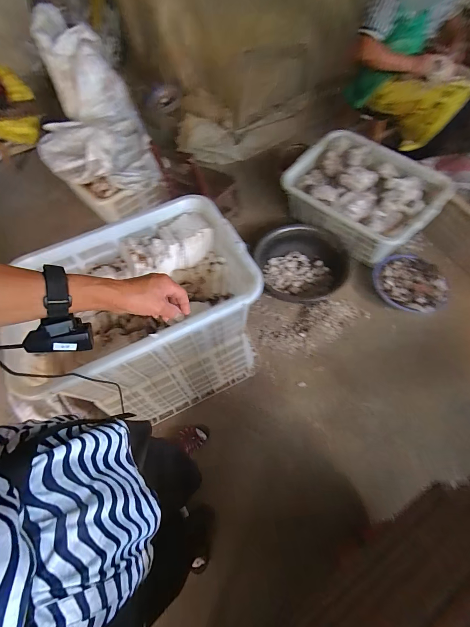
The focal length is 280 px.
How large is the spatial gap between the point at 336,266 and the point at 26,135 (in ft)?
6.781

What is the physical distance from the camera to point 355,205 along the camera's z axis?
1.232 m

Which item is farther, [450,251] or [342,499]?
[450,251]

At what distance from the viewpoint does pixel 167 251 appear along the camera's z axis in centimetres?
85.3

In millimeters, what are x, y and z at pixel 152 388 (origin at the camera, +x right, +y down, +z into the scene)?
(-272, 246, 921)

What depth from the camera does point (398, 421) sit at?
1053 millimetres

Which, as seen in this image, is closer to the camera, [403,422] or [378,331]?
[403,422]

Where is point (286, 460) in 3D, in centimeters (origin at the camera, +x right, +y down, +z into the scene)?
(18.2, 52.2, 99.1)

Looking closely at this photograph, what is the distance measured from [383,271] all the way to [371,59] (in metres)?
1.028

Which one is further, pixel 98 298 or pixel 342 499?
pixel 342 499

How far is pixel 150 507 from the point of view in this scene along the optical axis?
1.202 ft

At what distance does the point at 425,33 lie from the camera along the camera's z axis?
4.115 feet

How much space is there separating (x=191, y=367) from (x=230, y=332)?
18.3cm

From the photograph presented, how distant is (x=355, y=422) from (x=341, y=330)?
36.9 centimetres

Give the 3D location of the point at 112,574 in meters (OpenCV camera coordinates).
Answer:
(-0.120, 0.254, 0.272)

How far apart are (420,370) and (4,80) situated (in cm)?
280.0

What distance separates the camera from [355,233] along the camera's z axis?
4.157ft

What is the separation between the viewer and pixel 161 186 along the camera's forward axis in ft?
4.772

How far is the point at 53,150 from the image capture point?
1462 mm

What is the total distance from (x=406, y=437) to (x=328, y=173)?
3.841 feet

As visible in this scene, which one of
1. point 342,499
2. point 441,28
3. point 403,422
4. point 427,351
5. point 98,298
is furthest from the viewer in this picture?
point 441,28

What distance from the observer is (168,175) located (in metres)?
1.323

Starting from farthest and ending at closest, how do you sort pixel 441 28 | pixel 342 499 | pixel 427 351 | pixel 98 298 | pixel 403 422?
pixel 441 28
pixel 427 351
pixel 403 422
pixel 342 499
pixel 98 298
